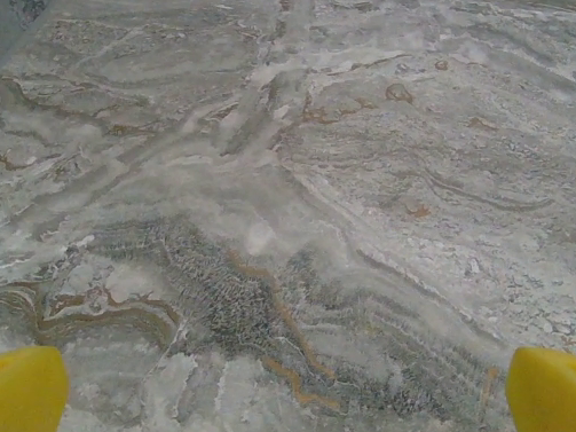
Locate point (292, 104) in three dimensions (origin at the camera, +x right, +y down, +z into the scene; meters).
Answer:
(0.002, -0.057, 0.228)

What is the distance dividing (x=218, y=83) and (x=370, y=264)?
0.133 meters

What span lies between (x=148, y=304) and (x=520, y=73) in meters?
0.213

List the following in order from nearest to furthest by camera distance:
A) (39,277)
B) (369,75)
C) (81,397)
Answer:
(81,397) < (39,277) < (369,75)

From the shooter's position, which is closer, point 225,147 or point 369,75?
point 225,147

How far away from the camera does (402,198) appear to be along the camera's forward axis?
0.189 metres

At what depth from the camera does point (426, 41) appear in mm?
254

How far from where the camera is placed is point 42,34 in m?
0.279

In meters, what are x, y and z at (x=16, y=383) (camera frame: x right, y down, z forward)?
(-0.048, 0.030, 0.078)

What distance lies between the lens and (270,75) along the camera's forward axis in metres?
0.242

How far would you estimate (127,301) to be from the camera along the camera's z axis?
165mm

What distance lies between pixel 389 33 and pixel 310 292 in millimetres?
171

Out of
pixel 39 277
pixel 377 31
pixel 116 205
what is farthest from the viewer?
pixel 377 31

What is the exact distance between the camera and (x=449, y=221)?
182 millimetres

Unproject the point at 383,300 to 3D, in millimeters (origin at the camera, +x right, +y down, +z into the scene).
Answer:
(34, 30, 163)

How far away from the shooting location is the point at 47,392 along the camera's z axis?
0.088 m

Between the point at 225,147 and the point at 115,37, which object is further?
the point at 115,37

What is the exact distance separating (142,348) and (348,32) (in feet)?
0.677

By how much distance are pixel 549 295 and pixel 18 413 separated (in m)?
0.163

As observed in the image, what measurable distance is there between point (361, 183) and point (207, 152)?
0.073 m

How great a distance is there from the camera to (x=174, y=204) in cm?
19.2

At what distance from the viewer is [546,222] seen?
0.589ft

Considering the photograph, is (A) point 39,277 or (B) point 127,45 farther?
(B) point 127,45
